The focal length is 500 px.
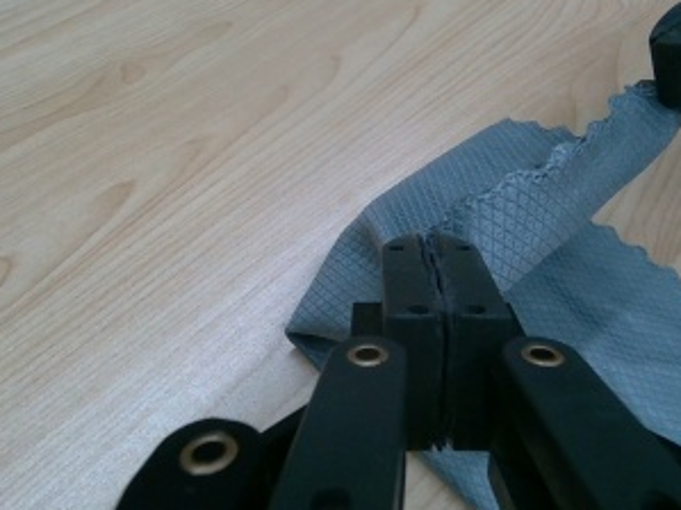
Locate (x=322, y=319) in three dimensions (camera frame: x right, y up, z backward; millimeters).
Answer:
(-6, -21, -165)

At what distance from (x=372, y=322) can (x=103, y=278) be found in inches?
5.17

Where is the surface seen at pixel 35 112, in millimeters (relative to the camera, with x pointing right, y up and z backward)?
(-135, 63, -227)

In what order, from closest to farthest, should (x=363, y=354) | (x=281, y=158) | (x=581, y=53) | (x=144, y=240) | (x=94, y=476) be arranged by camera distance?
(x=363, y=354) < (x=94, y=476) < (x=144, y=240) < (x=281, y=158) < (x=581, y=53)

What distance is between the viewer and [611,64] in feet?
0.82

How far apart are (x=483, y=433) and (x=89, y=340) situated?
14.2cm

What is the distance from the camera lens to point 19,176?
0.684 feet

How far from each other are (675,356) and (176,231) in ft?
0.62

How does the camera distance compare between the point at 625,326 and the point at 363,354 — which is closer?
the point at 363,354

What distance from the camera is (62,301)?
0.18 m

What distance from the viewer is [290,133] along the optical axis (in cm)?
22.2

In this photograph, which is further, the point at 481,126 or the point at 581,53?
the point at 581,53

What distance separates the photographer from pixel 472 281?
0.289 ft

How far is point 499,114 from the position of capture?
22.9 cm

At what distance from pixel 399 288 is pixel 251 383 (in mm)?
93

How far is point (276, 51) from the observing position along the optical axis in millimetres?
251

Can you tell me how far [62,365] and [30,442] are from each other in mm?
24

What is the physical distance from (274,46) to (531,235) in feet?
0.61

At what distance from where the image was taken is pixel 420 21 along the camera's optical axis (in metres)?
0.27

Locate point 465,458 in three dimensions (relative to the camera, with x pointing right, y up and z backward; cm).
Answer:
(3.6, -5.9, -14.0)

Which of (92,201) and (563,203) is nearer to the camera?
(563,203)

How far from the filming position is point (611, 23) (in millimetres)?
268

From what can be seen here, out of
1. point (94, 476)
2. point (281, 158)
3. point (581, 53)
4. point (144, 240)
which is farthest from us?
point (581, 53)
